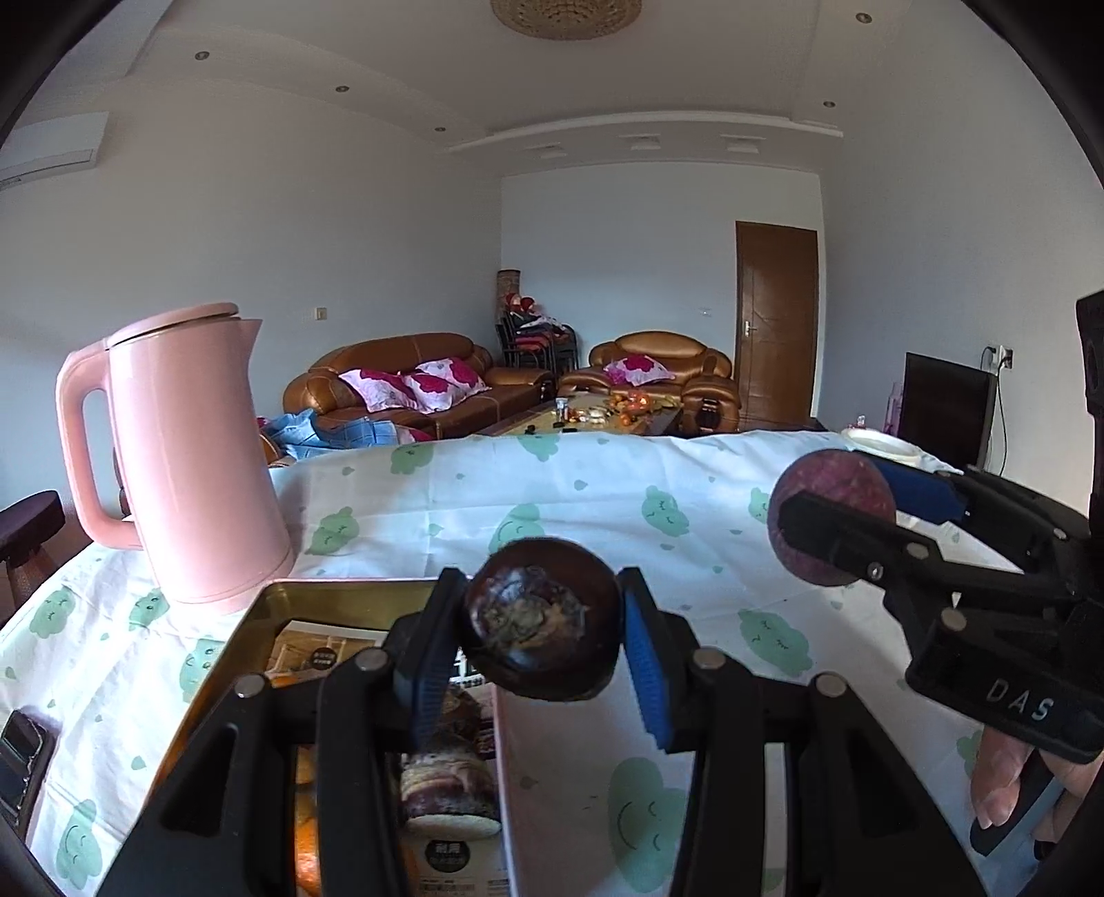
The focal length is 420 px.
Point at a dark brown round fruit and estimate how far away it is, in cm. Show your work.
Location: (542, 605)
Opposite edges: (464, 601), (621, 634)
Apparent size = √((621 - 464)² + (634 - 601)²) = 160 px
Physical size ≈ 4.0 cm
Depth = focal length × physical size / apparent size = 420 × 4.0 / 160 = 10.5 cm
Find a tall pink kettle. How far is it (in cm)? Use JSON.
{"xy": [205, 515], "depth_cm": 23.6}
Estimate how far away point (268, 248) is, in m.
1.969
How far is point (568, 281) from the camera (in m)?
4.221
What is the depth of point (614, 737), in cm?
17.8
